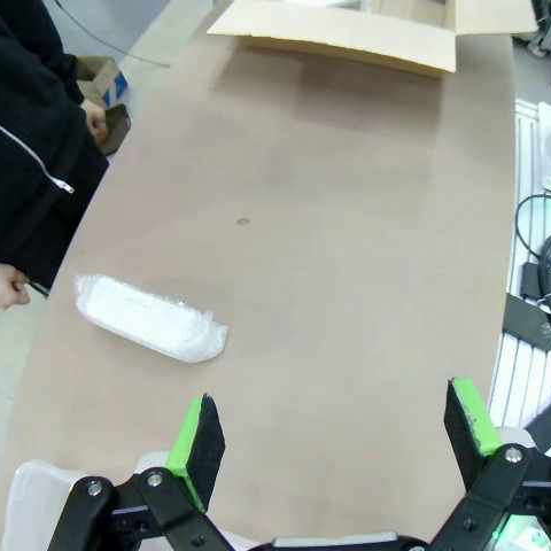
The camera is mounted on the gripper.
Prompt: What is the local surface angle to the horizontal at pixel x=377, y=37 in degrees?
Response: 10

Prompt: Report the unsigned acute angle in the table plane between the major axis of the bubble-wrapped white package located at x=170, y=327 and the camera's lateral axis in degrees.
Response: 18

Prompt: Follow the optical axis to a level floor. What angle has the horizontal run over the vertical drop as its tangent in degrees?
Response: 20

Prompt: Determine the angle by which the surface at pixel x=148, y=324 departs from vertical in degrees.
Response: 88

